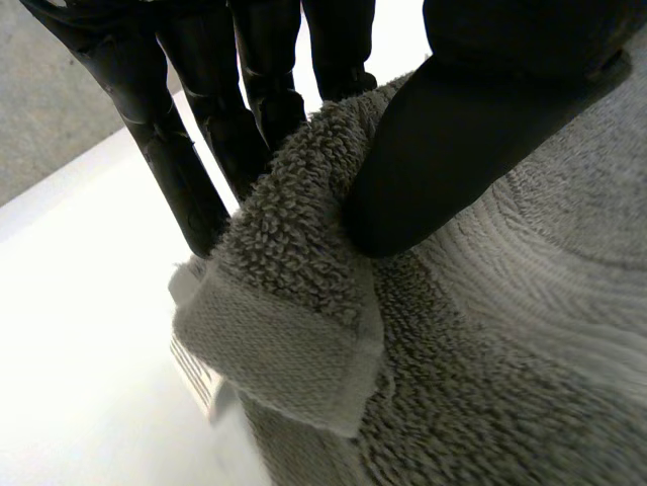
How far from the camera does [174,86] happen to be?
1.944 feet

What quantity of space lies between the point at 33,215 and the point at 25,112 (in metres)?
0.153

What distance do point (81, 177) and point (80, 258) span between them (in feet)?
0.657

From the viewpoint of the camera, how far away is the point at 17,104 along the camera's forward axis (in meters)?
0.513

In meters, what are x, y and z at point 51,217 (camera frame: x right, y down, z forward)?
(-0.313, -0.033, 0.450)

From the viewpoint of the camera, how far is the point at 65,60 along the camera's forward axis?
52.1 cm

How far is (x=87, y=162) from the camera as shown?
53.6 cm

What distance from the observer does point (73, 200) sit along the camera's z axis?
18.01 inches

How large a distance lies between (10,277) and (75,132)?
0.267 meters

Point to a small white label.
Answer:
[197,370]

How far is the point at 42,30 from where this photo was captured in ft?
1.638

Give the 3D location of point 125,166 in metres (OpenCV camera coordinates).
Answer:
(-0.234, -0.094, 0.466)

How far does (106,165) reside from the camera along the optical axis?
19.50 inches

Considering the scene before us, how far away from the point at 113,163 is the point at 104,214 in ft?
0.405

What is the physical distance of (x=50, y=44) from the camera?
0.506 m
